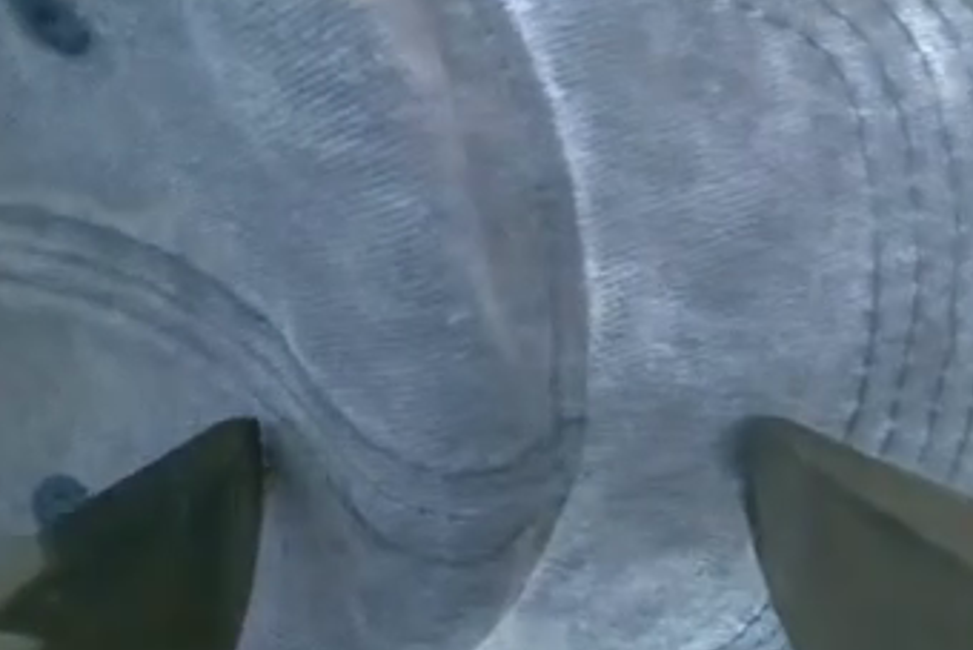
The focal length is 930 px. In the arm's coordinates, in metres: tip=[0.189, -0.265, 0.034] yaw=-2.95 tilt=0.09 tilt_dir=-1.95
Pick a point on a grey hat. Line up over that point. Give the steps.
Grey hat: at (496, 127)
Going straight down, the gripper lands at: (510, 466)
Offset right in the picture ≈ -0.003 m
Offset up in the picture ≈ 0.040 m
Picture right, in the arm's axes = (cos(yaw), sin(yaw)) = (cos(-2.95), sin(-2.95)) = (-0.982, -0.190)
Picture up, in the arm's axes = (-sin(yaw), cos(yaw)) = (0.190, -0.982)
Move = offset right · picture right + offset up · picture up = -0.003 · (-0.982, -0.190) + 0.040 · (0.190, -0.982) = (0.011, -0.039) m
New position = tip + move = (0.189, -0.265) + (0.011, -0.039) = (0.200, -0.304) m
Distance to move = √(0.011² + (-0.039)²) = 0.041 m
Lined up to begin with (within 0.02 m)? 0.041 ≥ 0.02, so no
